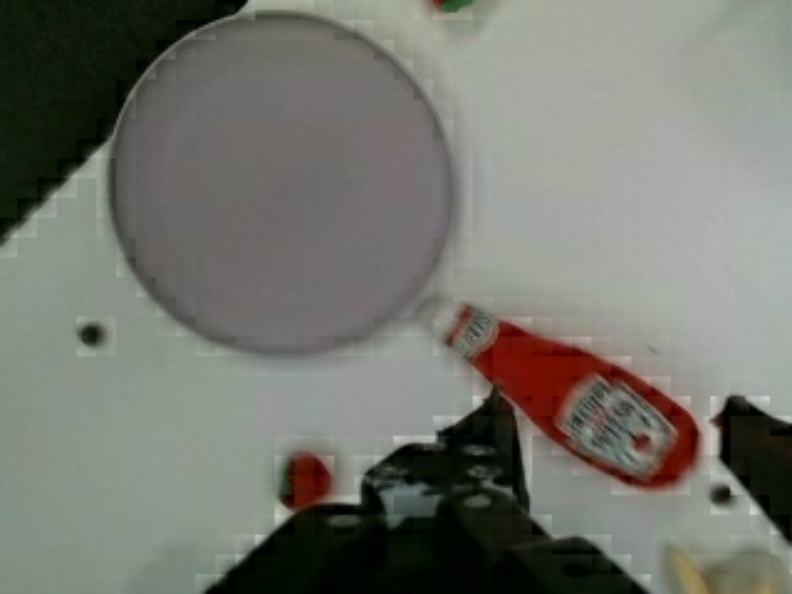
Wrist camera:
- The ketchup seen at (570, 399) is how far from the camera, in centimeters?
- approximately 49.7cm
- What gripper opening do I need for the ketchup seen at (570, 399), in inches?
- approximately 2.4in
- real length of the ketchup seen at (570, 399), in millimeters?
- approximately 183mm
